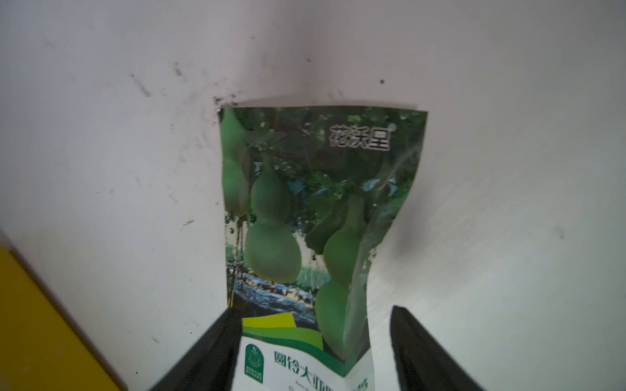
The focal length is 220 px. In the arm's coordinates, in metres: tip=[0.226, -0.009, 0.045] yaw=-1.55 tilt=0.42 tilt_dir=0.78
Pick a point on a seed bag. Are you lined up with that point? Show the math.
Seed bag: pixel (320, 167)
Spot straight below the gripper: (328, 286)
Error right in the image ≈ -0.005 m
Error up in the image ≈ 0.060 m
Image right, in the arm's axes = (cos(yaw), sin(yaw)) = (cos(-1.55), sin(-1.55)) = (0.021, -1.000)
Image up, in the arm's axes = (-sin(yaw), cos(yaw)) = (1.000, 0.021)
Move = error right · image right + error up · image up = -0.005 · (0.021, -1.000) + 0.060 · (1.000, 0.021) = (0.060, 0.006) m
Target = tip + move = (0.226, -0.009) + (0.060, 0.006) = (0.286, -0.003) m
Distance to move = √(0.060² + 0.006²) = 0.060 m
Lined up (within 0.02 m)? 0.060 ≥ 0.02, so no
